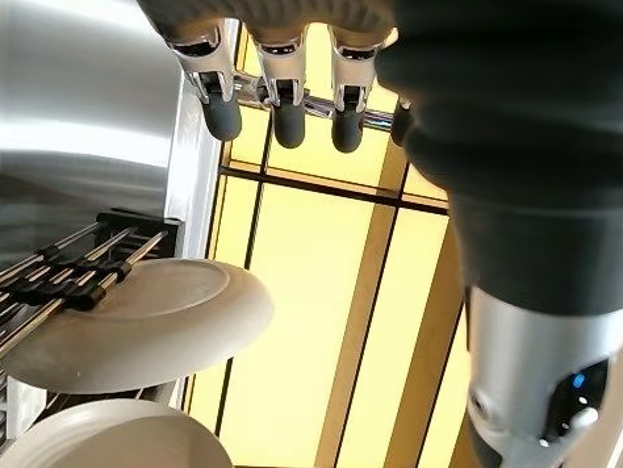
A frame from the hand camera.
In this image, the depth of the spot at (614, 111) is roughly 4.7 cm.
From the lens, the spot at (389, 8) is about 6.0 cm away.
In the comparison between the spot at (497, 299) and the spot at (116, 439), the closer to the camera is the spot at (497, 299).
